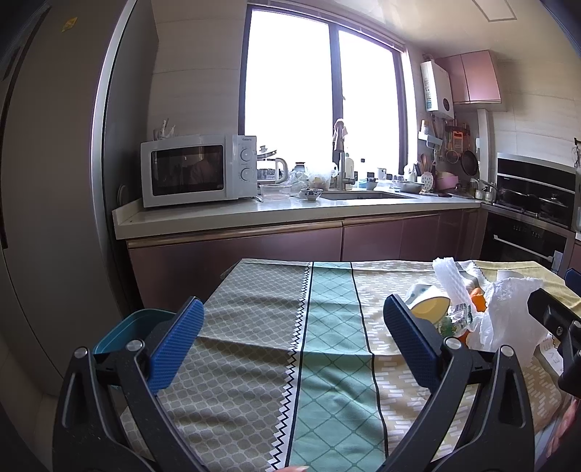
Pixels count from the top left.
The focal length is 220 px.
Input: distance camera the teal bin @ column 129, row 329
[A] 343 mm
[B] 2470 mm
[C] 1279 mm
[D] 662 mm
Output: [A] 343 mm
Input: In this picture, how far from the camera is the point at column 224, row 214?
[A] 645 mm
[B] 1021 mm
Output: [A] 645 mm
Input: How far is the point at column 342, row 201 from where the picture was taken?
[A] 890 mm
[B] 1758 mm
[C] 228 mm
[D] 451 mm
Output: [A] 890 mm
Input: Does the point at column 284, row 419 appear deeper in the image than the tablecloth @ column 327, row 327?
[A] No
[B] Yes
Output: [A] No
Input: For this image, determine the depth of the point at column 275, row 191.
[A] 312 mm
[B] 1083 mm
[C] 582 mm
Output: [B] 1083 mm
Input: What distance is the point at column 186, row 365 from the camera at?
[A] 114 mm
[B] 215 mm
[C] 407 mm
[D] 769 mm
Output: [B] 215 mm
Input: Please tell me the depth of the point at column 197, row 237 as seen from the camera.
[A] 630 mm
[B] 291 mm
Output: [A] 630 mm
